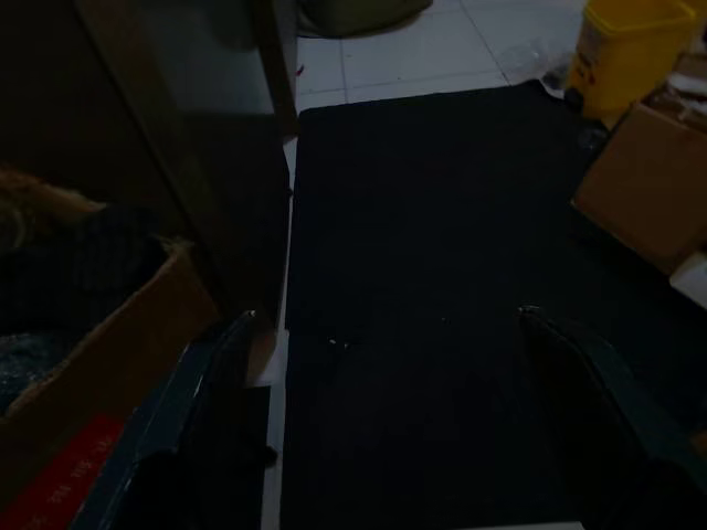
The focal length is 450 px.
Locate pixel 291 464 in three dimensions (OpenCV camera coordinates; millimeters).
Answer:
(-101, 329, 727)

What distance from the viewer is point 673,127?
75.3 cm

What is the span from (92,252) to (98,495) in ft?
1.129

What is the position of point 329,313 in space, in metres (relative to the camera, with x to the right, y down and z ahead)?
(-0.047, 0.104, 0.899)

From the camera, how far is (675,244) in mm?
802

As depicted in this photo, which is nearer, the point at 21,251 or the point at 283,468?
the point at 21,251

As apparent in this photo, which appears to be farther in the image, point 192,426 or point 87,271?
point 87,271

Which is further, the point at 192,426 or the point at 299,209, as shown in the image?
the point at 299,209

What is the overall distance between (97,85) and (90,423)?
329 mm

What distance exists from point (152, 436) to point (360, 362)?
778mm

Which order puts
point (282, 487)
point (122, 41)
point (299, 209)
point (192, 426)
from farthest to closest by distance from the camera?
1. point (299, 209)
2. point (282, 487)
3. point (122, 41)
4. point (192, 426)

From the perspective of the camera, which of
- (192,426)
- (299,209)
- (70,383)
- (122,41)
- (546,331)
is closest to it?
(192,426)

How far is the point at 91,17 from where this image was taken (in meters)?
0.415

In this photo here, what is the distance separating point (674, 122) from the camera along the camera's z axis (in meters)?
0.749

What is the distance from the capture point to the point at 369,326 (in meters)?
0.867

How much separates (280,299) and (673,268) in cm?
75.5

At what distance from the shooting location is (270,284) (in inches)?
35.39

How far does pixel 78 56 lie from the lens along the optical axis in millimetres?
433

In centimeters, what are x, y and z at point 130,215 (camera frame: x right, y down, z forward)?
(-18.2, -3.7, 36.7)

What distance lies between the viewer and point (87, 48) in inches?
16.88

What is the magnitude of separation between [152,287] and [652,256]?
871 mm

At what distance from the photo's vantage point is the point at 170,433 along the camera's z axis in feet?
0.223

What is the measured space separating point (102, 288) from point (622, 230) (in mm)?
891
